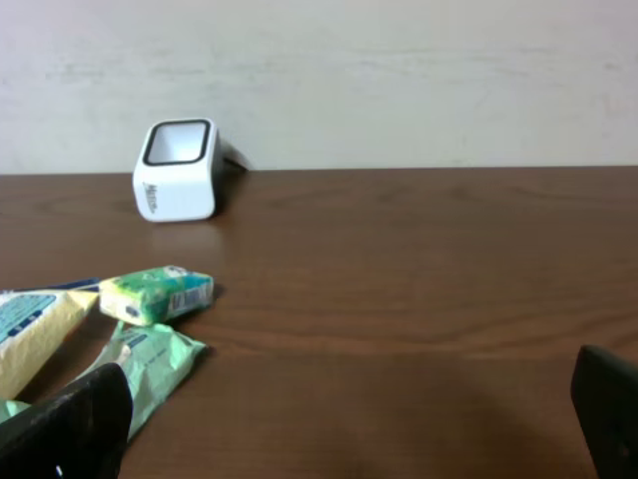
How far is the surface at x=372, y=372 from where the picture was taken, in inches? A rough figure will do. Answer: 12 in
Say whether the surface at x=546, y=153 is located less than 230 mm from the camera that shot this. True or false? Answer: False
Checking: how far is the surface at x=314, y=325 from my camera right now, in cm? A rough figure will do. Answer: 35 cm
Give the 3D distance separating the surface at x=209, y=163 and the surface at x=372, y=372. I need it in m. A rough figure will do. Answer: 0.30 m
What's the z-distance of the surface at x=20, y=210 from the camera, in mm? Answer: 564 mm
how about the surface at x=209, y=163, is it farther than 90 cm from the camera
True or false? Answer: False
